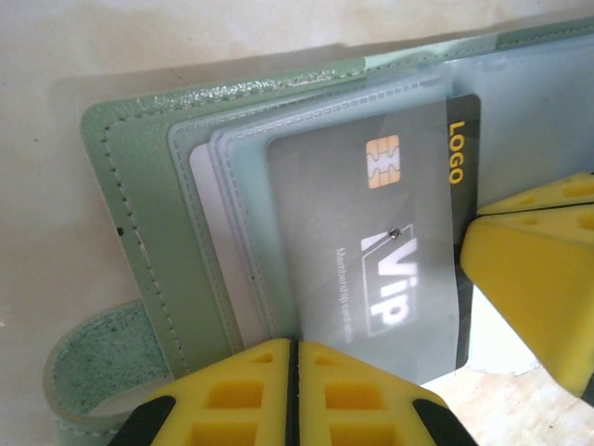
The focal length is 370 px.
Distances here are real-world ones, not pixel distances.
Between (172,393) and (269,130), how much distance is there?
0.172 feet

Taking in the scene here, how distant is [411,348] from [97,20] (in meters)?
0.107

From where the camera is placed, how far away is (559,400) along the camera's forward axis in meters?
0.177

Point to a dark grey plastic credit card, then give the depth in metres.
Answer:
(371,251), 0.090 metres

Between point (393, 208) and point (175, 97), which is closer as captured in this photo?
point (175, 97)

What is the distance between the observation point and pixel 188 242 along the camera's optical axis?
0.245ft

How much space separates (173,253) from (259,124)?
1.22 inches

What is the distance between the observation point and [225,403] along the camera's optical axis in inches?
2.88

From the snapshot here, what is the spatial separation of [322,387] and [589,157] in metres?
0.113

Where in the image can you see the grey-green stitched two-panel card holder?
[139,214]

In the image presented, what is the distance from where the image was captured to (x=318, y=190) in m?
0.080

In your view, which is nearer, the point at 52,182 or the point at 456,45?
the point at 52,182

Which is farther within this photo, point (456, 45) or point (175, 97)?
point (456, 45)

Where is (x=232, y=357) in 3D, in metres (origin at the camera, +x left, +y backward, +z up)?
(0.013, -0.081, -0.029)

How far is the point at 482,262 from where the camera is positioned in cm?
9.2

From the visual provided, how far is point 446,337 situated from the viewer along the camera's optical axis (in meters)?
0.109

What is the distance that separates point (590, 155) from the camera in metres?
0.114

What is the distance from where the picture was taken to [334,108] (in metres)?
0.076

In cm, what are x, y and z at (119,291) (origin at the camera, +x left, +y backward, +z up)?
(3.7, -7.7, -1.4)
